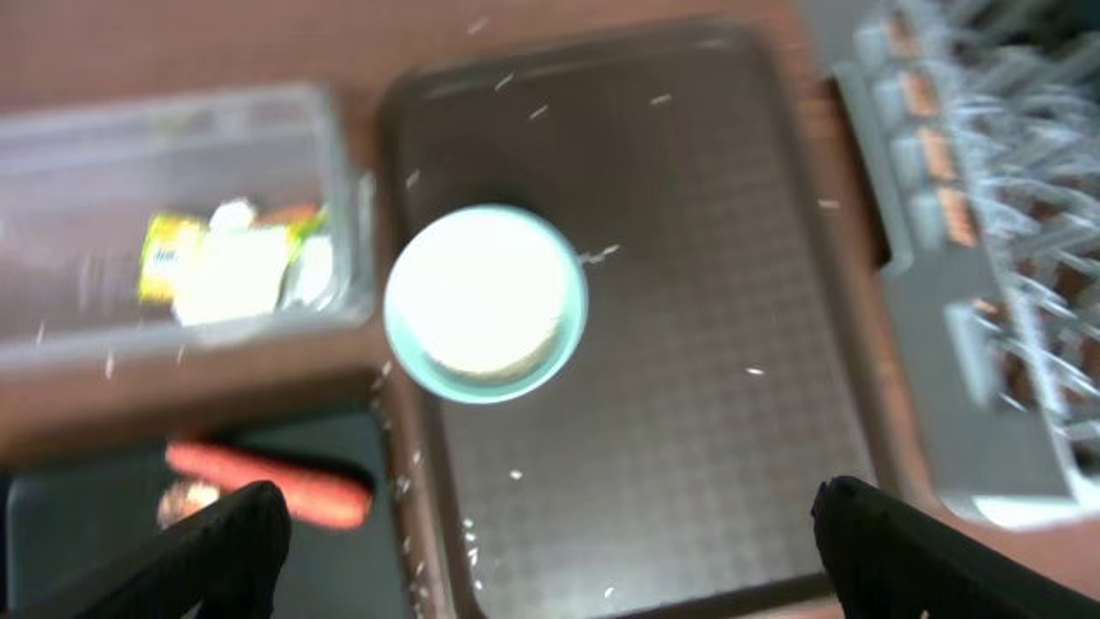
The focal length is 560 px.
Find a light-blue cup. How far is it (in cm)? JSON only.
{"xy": [452, 386], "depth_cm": 35.2}
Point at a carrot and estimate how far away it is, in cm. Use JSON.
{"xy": [327, 497], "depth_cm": 33.9}
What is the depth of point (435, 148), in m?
0.407
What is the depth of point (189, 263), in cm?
35.5
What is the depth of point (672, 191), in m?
0.401
